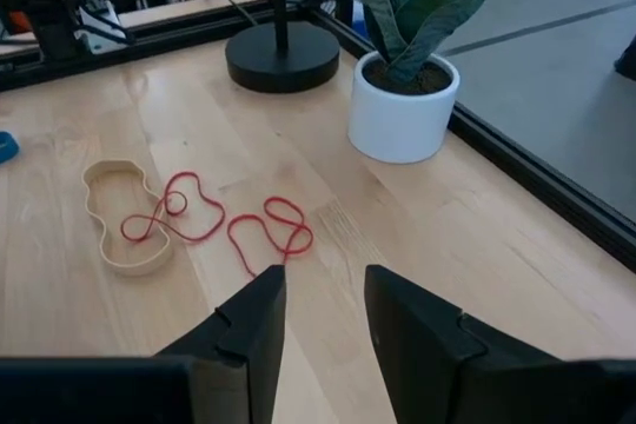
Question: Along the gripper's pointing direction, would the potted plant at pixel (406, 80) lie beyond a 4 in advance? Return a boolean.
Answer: true

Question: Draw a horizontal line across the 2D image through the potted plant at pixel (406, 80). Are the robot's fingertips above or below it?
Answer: below

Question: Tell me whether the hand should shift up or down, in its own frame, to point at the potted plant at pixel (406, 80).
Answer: up

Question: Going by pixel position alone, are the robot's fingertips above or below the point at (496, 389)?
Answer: above

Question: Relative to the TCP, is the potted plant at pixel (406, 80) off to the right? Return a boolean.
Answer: true

